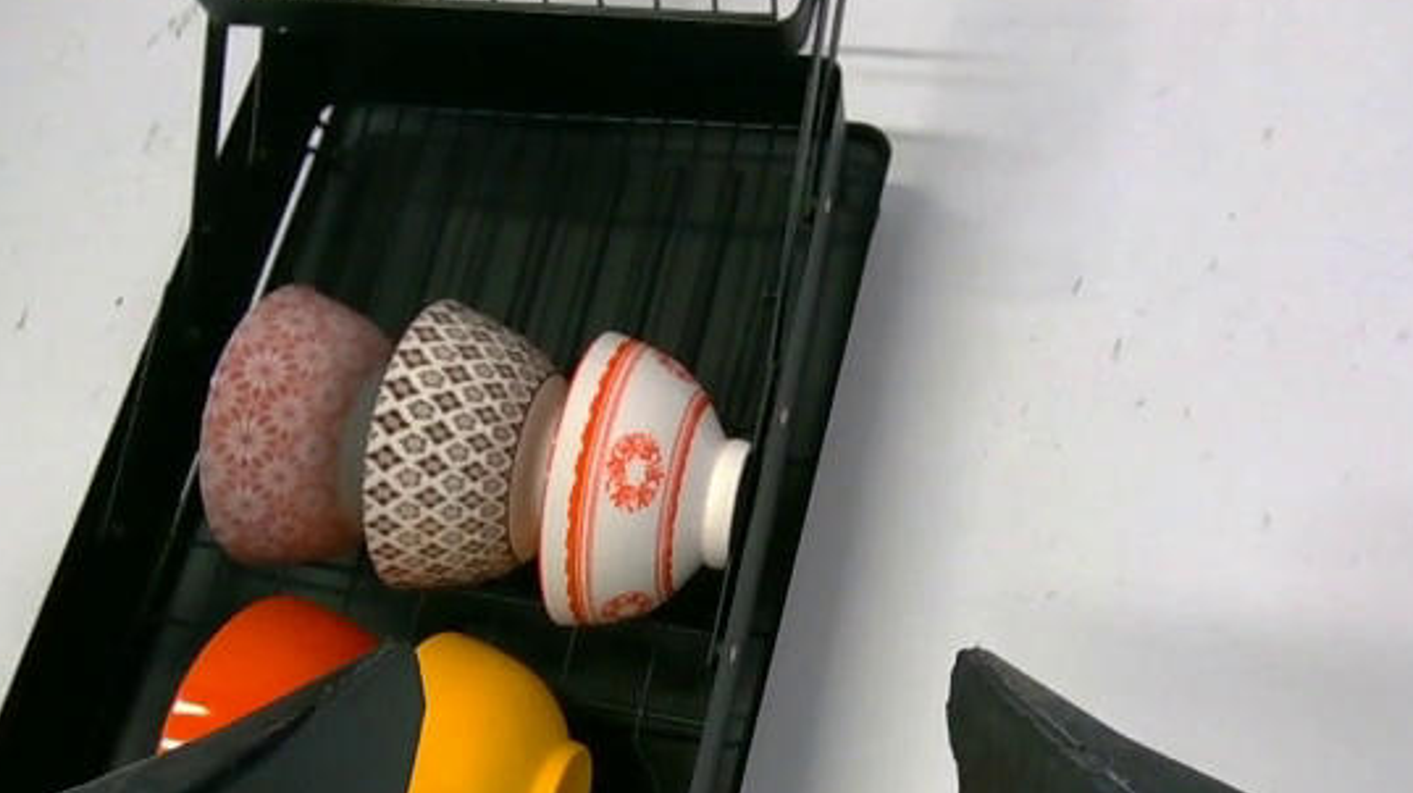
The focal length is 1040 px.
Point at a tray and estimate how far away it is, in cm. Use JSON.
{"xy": [382, 179], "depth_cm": 54.1}
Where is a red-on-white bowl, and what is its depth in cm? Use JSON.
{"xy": [644, 471], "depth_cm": 35.1}
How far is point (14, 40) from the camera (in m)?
0.668
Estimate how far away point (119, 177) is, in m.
0.620
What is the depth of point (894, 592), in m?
0.465
